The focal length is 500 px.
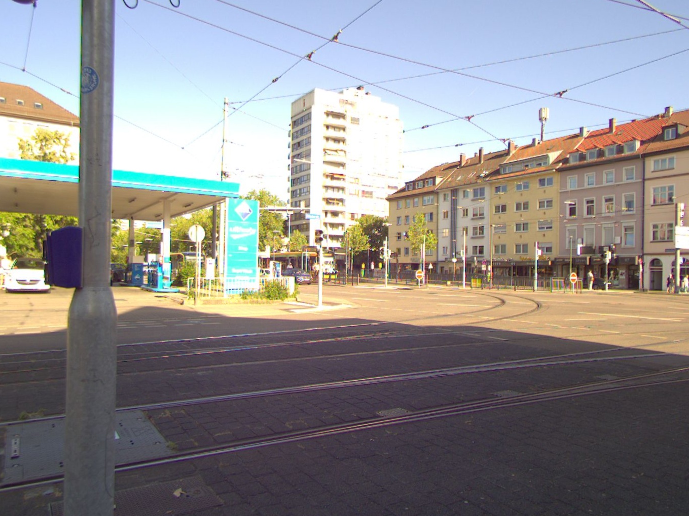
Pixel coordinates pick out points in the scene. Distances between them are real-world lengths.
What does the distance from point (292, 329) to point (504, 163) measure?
224ft

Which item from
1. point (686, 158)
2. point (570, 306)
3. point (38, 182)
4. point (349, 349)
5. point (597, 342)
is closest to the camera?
point (349, 349)

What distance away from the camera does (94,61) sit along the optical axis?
5.13 ft

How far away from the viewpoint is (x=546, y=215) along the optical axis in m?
66.8

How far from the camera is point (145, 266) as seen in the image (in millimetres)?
26614

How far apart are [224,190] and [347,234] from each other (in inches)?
2008

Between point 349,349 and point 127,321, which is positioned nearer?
point 349,349

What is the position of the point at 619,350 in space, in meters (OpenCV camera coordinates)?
(4.72, 1.53, 8.94)

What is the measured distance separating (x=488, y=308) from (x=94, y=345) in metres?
12.7

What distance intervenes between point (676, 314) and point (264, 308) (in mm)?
12939

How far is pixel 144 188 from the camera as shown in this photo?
75.2ft

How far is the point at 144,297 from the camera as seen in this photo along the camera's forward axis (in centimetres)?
1864

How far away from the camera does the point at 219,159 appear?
32.0 meters

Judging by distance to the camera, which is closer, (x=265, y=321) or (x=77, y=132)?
(x=77, y=132)

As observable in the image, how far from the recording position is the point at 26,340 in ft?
27.6

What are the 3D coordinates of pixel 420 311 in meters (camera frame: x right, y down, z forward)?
(2.28, 1.59, 15.52)

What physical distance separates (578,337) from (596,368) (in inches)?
131

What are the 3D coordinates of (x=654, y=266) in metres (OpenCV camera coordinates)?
(34.49, 0.90, 58.44)

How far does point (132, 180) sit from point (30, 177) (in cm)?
410

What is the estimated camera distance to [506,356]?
7977mm

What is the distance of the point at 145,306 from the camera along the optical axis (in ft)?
50.9

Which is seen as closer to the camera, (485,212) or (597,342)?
(597,342)

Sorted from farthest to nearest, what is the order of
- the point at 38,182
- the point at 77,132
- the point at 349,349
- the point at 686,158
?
the point at 686,158 → the point at 38,182 → the point at 349,349 → the point at 77,132
